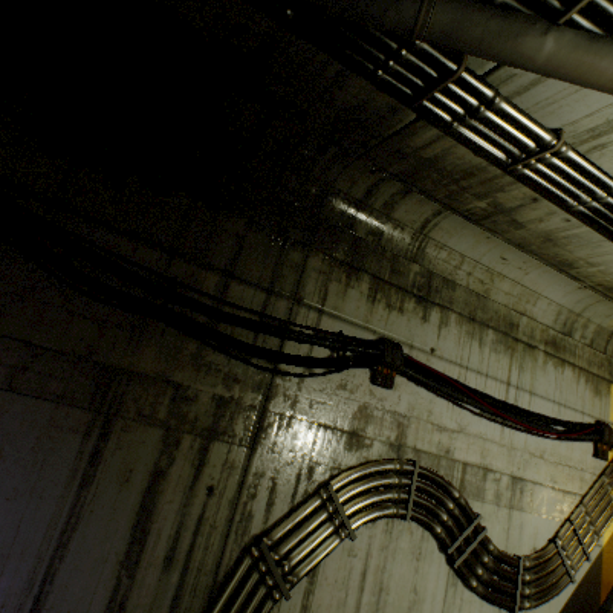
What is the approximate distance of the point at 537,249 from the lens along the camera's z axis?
4.42 meters

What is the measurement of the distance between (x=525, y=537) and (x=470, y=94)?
411 centimetres

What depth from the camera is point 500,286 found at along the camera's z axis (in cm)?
487

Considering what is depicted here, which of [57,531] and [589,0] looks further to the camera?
[57,531]

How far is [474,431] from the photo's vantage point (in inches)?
180

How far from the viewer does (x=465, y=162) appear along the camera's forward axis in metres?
3.41

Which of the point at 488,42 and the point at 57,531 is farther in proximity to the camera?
the point at 57,531

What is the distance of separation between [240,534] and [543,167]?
3.19 meters

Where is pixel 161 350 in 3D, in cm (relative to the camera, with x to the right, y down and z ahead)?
(-95, 27, 337)

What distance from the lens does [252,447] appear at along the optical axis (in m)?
3.61

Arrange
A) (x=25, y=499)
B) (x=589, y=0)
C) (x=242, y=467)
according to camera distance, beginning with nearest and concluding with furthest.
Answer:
(x=589, y=0), (x=25, y=499), (x=242, y=467)

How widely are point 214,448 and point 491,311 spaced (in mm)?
2967

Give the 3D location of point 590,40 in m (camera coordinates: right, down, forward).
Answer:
(1.26, -1.18, 1.98)

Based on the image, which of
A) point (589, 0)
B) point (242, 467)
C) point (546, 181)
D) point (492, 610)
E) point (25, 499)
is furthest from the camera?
point (492, 610)

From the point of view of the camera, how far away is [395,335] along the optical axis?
426cm

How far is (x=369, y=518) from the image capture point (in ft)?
12.7

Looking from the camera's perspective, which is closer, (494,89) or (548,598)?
(494,89)

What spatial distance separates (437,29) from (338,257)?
2204mm

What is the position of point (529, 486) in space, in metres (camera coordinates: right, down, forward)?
(2.18, 1.72, 4.83)

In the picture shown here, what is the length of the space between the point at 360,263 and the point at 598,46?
2.45 meters

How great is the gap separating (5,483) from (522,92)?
3649 mm

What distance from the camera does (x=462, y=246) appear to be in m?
4.54

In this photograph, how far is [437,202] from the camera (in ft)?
13.4
